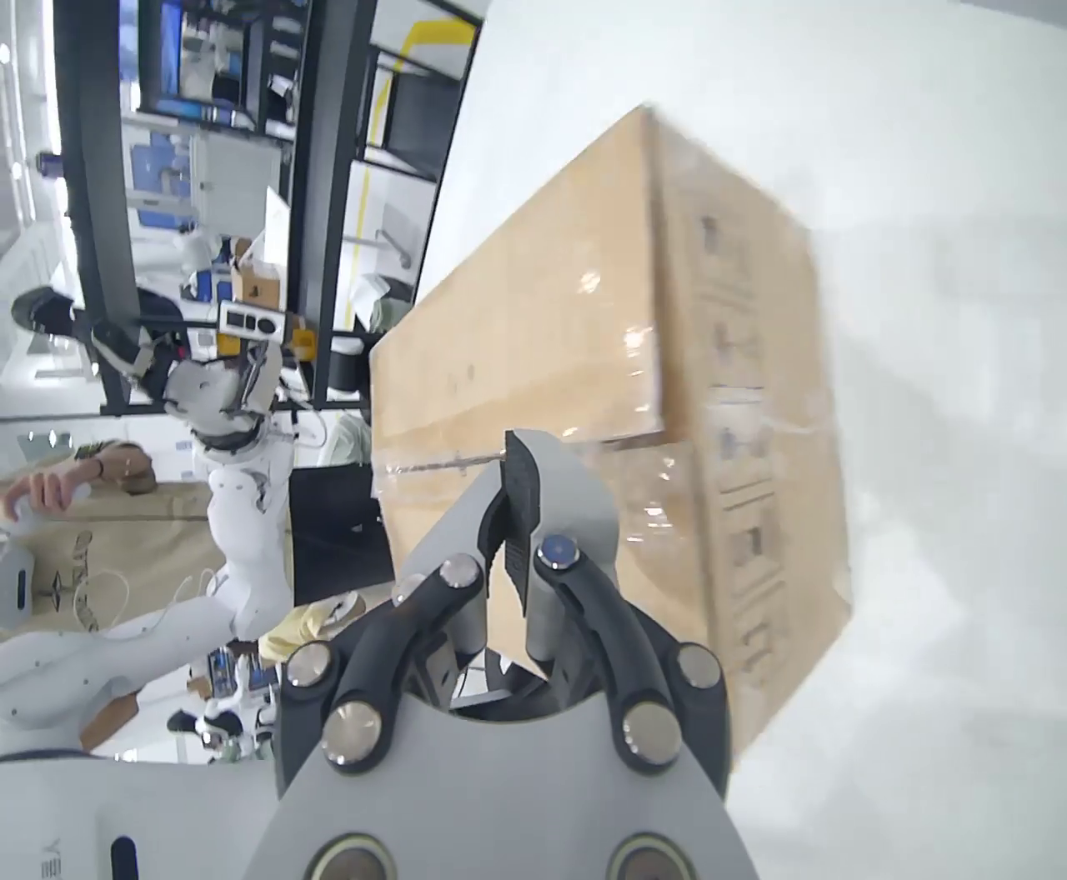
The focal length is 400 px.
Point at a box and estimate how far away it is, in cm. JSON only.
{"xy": [638, 316], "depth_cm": 15.6}
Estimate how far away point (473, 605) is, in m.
0.079
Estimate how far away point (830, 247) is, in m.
0.227
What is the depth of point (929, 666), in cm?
20.2
